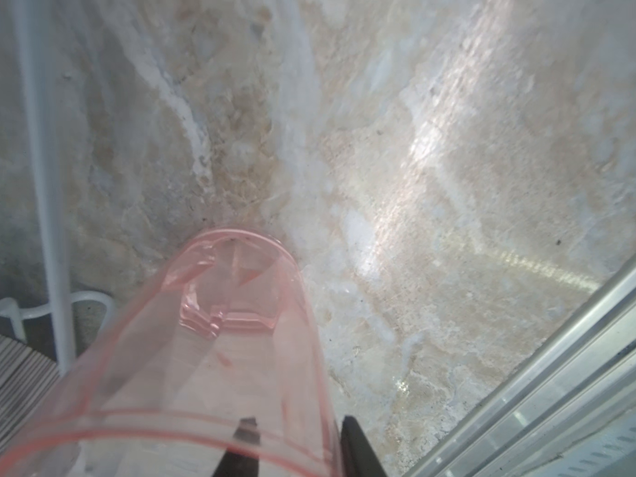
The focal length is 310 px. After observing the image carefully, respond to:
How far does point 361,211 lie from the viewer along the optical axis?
13.3 cm

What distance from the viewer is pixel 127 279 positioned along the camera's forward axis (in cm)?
14.4

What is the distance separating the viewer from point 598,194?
0.14m

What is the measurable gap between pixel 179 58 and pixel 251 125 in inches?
1.17

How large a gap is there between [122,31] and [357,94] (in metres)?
0.08

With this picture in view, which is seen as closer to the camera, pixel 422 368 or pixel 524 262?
pixel 524 262

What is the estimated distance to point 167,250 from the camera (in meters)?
0.14

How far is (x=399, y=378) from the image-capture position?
0.616ft

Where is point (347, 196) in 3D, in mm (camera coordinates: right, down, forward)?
(12, -16, 130)

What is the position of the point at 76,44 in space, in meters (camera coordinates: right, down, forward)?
(-0.079, -0.059, 0.099)

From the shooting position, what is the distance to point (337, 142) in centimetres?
11.9

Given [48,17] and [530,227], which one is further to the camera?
[530,227]

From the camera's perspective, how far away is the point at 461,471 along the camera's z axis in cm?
24.9

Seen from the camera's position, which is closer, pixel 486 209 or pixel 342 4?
pixel 342 4

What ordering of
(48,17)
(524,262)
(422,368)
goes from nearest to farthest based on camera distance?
(48,17)
(524,262)
(422,368)

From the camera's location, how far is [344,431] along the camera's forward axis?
0.08 metres

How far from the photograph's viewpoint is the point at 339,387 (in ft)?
0.62

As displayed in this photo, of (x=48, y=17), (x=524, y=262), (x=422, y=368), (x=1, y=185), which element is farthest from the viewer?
(x=422, y=368)

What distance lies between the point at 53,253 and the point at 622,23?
0.757ft

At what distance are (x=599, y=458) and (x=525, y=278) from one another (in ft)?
0.65

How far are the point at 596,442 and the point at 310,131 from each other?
0.952 ft

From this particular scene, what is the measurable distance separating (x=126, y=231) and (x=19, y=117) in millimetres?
51

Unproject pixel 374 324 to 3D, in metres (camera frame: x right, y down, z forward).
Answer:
(0.030, 0.044, 0.166)
